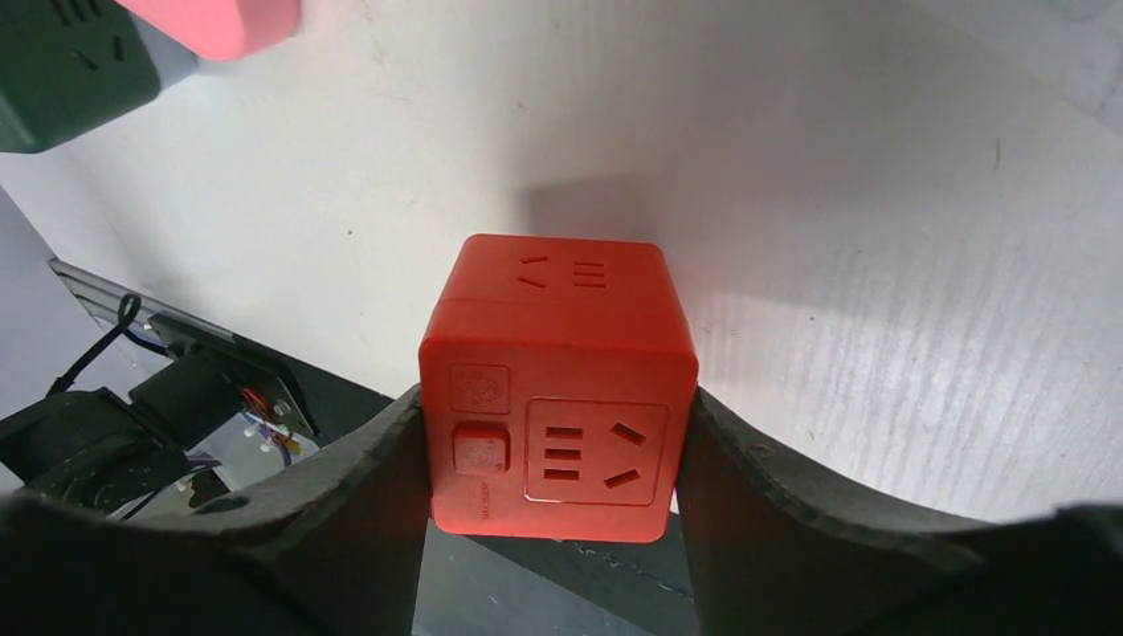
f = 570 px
[INFO] the red cube adapter seen at 559,363 grasp width (inches): 2
[INFO] distance the pink plug seen at 224,27 to the red cube adapter seen at 559,363 (inches): 6
[INFO] distant one of the pink plug, the red cube adapter seen at 559,363: pink plug
